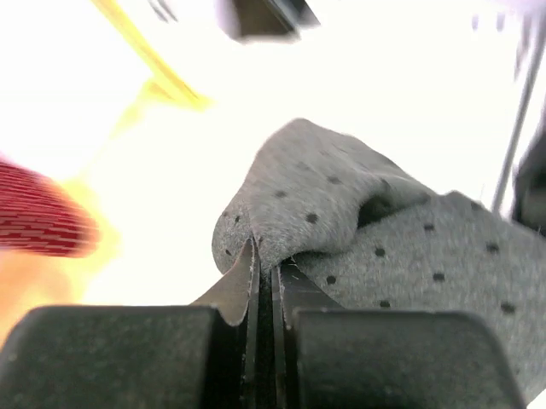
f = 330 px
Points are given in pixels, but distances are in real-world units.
- Distance from the spot at pixel 505,154 to the spot at pixel 115,74? Use a full sentence.
- Between the spot at pixel 115,74 and the spot at pixel 505,154, the distance is 28.2 inches.
- grey fabric visible? (Y/N)
- Y.
- Looking at this photo, would you say the spot at pixel 2,233 is nearer to the camera than the spot at pixel 471,80? (Y/N)
- Y.
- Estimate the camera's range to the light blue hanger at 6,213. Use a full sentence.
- This image doesn't seem to have a light blue hanger in it.
